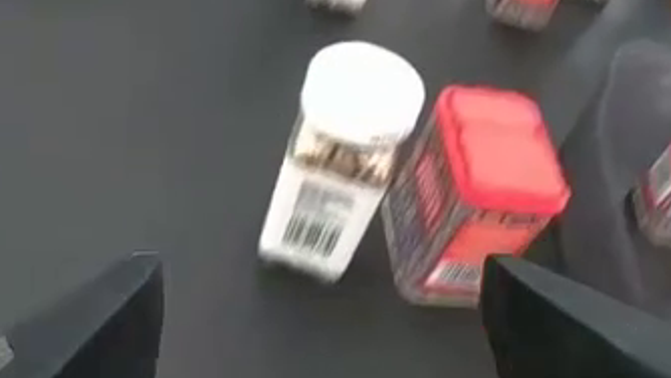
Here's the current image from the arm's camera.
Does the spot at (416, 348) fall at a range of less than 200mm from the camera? no
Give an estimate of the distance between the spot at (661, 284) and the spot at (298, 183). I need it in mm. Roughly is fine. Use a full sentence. The vector from the spot at (661, 284) to the spot at (298, 183) has a length of 225mm.
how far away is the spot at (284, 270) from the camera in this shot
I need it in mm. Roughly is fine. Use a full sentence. The spot at (284, 270) has a depth from the camera of 313mm.
